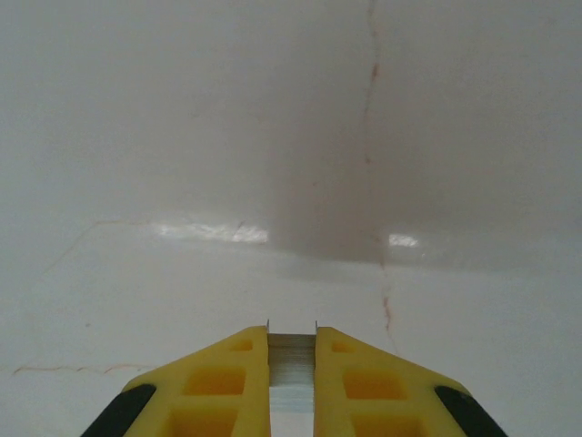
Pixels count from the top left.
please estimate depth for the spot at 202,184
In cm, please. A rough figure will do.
11 cm
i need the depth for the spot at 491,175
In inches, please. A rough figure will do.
4 in
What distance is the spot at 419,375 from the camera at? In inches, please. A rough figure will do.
3 in
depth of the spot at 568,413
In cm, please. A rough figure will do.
13 cm
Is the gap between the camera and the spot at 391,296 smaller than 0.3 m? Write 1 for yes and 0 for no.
1
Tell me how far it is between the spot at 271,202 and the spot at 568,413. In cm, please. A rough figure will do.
13 cm
